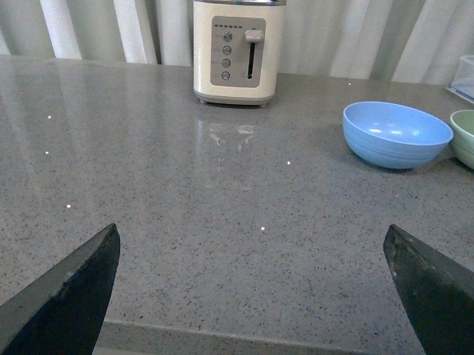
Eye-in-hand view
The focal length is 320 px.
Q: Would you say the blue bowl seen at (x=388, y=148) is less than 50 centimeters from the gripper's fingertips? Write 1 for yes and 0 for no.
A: 1
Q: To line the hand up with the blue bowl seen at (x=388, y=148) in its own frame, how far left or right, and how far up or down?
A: 19.7 centimeters right, then 10.0 centimeters down
